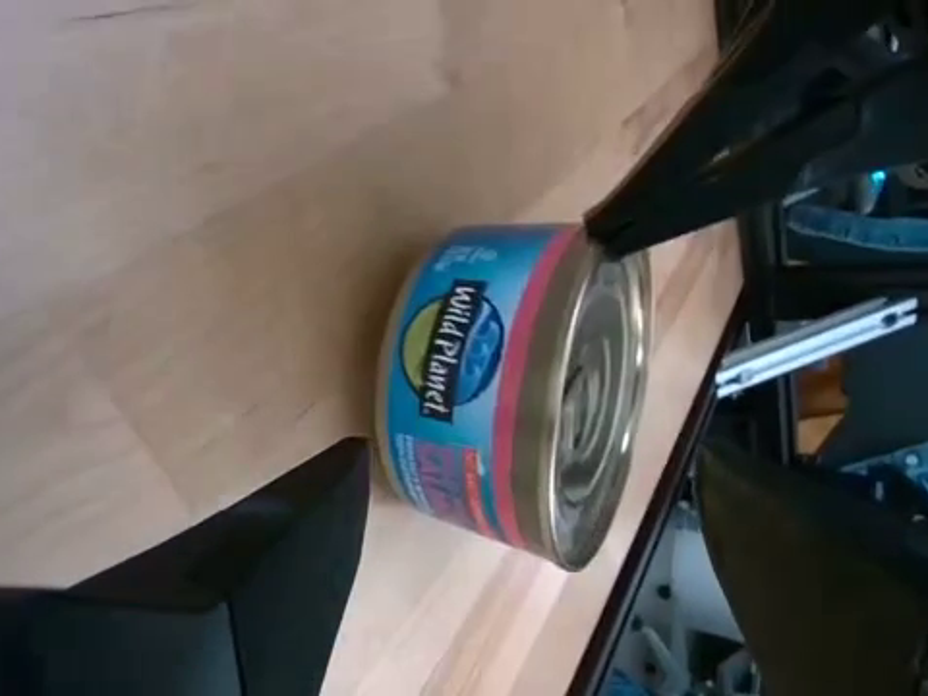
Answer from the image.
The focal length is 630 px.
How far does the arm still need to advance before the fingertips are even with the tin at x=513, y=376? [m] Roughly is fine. 0.02
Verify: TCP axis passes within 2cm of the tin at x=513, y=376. yes
